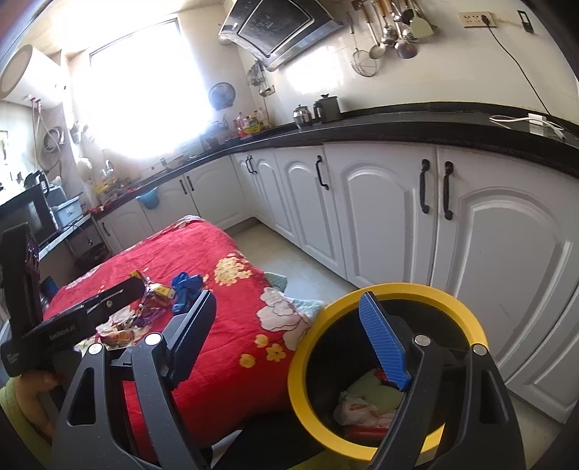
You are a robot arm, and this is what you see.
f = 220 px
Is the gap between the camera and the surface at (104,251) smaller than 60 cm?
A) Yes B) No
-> B)
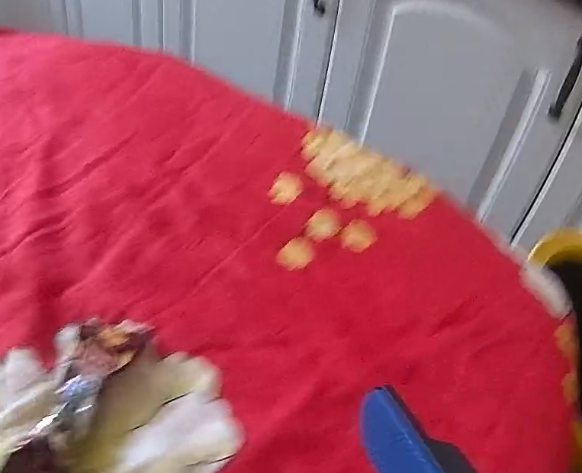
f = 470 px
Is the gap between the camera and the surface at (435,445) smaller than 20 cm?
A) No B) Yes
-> B)
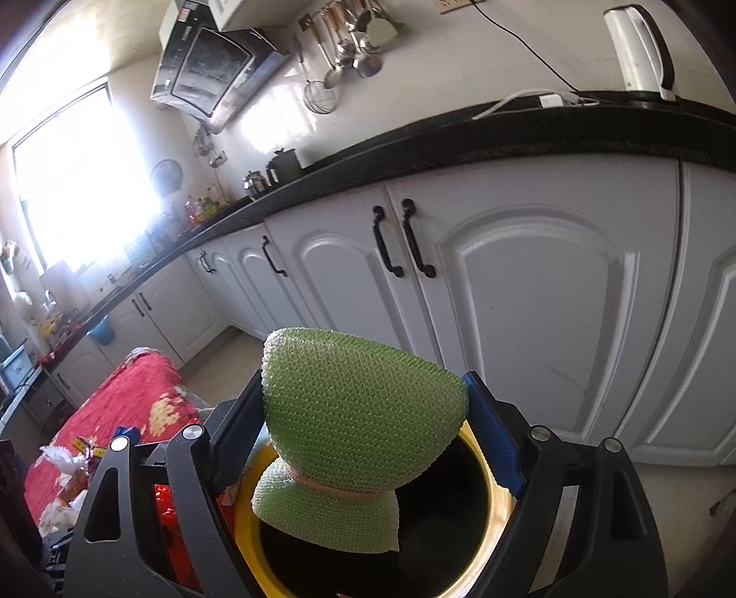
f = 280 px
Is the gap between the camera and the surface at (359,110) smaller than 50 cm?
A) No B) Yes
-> A)
